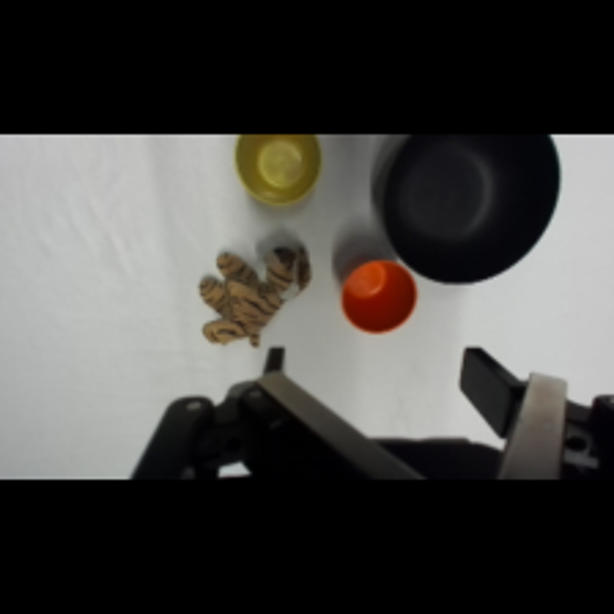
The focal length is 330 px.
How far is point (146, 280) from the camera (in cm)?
41.1
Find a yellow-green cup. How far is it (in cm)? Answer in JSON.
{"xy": [278, 165], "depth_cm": 36.8}
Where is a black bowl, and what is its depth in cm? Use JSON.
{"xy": [467, 206], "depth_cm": 38.9}
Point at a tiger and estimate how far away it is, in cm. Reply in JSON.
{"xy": [250, 297], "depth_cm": 35.4}
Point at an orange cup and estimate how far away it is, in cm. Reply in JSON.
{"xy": [379, 297], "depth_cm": 41.2}
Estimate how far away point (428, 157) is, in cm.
37.0
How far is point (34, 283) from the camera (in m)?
0.41
